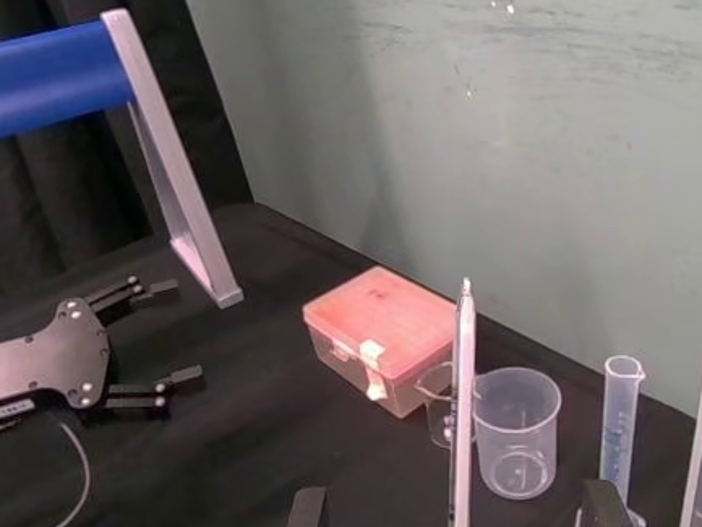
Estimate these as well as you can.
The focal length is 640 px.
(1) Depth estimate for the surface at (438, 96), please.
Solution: around 88.8 centimeters
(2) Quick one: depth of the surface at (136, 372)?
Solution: around 59.1 centimeters
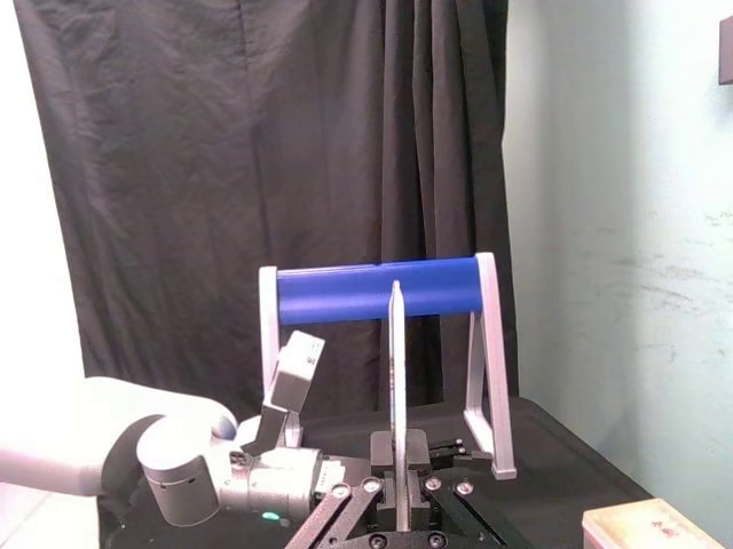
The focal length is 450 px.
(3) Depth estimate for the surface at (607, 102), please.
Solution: around 89.4 centimeters
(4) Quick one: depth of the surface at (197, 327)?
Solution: around 134.0 centimeters
